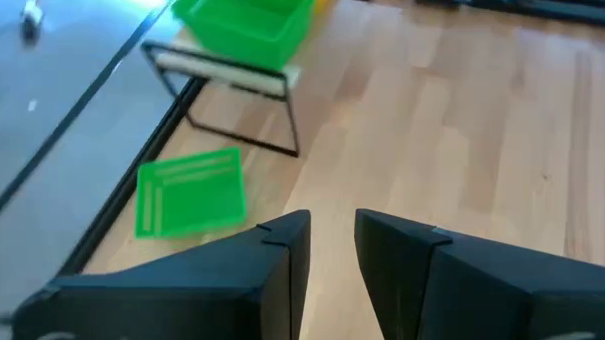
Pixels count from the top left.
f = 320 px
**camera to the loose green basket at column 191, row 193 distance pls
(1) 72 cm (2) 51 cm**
2

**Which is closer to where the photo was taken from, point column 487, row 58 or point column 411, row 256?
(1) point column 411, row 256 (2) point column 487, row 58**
1

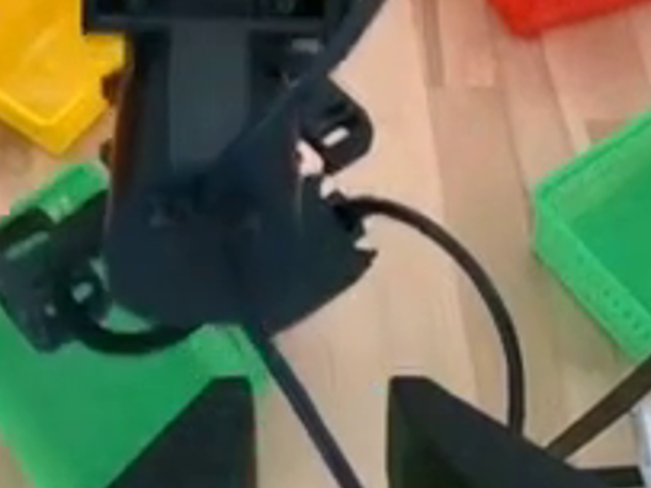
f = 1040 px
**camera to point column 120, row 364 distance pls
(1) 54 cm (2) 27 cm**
1

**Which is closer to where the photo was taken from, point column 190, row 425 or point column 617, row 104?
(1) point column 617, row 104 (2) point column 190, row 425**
2

